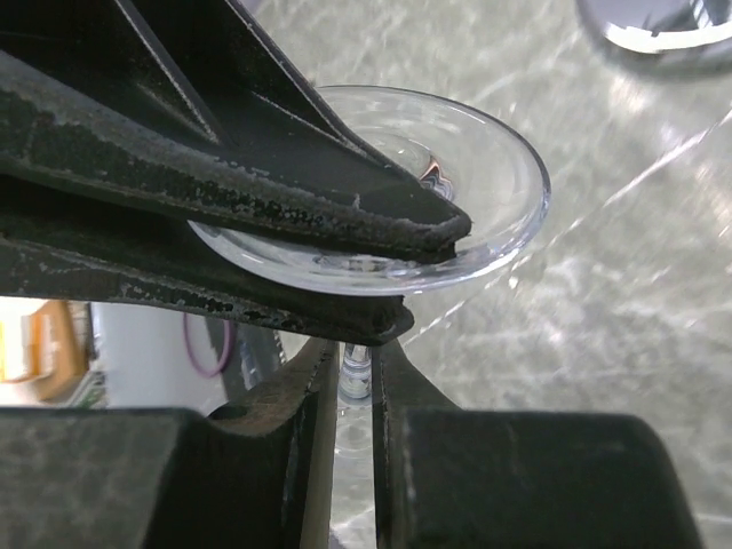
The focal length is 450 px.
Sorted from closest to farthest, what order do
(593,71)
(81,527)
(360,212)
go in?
1. (81,527)
2. (360,212)
3. (593,71)

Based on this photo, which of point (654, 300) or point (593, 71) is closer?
point (654, 300)

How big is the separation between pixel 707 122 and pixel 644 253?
0.255ft

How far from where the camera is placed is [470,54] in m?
0.357

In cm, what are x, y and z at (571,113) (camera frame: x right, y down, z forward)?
(13.1, -10.5, 29.8)

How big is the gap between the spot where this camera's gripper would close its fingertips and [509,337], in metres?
0.193

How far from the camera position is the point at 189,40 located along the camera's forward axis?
3.67 inches

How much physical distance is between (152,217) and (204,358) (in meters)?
0.568

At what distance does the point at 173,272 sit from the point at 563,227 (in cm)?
27.8

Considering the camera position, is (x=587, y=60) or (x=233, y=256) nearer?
(x=233, y=256)

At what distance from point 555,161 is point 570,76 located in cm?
5.9

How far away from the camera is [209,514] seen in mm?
42

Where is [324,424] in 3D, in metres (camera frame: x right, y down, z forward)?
(-0.010, 0.032, 0.093)

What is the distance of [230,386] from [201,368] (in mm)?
75

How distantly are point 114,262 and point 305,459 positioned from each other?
0.137 ft

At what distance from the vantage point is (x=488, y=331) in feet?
1.060

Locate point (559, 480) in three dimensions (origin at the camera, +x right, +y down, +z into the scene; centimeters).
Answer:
(1.3, 1.4, 3.1)

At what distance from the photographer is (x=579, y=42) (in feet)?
0.981

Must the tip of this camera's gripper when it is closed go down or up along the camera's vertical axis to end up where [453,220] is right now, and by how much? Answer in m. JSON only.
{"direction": "up", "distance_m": 0.026}

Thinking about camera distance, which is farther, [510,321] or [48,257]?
[510,321]

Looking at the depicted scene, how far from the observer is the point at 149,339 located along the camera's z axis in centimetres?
71.6

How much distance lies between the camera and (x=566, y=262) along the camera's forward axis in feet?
0.954

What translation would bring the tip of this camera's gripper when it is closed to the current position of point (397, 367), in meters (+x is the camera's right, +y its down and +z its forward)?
(0.010, 0.003, -0.050)

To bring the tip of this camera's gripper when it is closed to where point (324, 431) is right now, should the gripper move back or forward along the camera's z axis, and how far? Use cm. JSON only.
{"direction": "back", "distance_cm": 5.6}

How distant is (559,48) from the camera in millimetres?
308

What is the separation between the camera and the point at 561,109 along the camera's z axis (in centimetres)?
30.3

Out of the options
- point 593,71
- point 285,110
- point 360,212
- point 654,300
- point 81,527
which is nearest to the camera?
point 81,527
